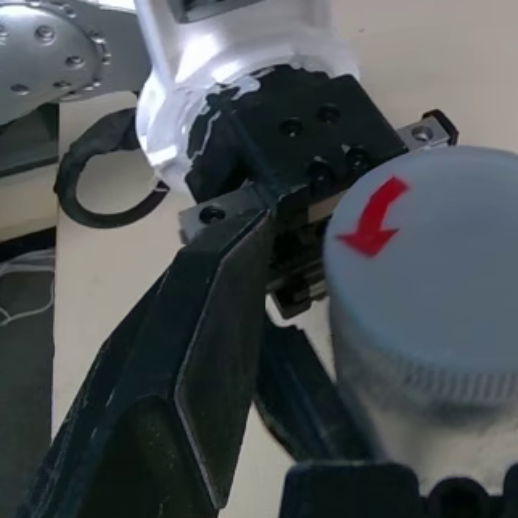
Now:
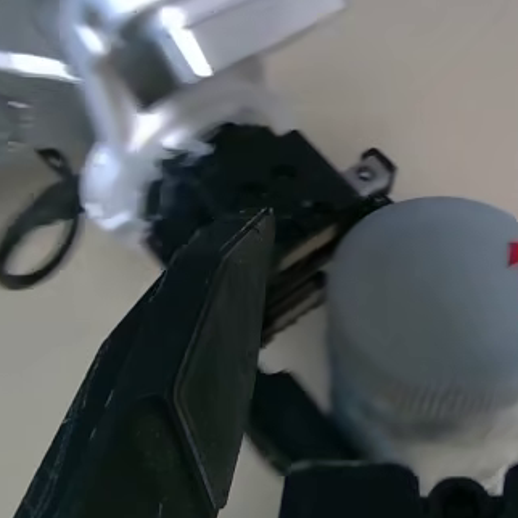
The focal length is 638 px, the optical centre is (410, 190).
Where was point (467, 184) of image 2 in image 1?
out of view
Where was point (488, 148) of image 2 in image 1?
out of view
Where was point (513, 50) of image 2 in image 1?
out of view
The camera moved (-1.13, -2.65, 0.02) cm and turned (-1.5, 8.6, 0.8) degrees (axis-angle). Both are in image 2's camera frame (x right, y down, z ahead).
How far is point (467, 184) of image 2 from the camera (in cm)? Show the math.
Same point in image 1: out of view, so can't triangulate
Depth ≈ 40.9 cm
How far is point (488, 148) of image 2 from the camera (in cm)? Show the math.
Same point in image 1: out of view, so can't triangulate
Depth ≈ 43.2 cm
